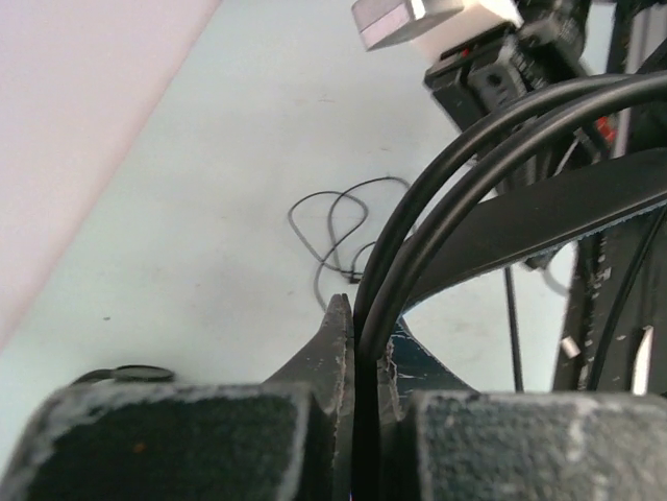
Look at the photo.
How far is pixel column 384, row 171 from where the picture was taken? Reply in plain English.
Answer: In camera coordinates, pixel column 384, row 171 has a depth of 24.5 inches.
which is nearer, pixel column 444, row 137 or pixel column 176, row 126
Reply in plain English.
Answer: Weighing pixel column 444, row 137 against pixel column 176, row 126 for camera distance, the nearer is pixel column 444, row 137.
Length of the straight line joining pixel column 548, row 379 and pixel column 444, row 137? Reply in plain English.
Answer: The straight-line distance between pixel column 548, row 379 and pixel column 444, row 137 is 13.7 inches.
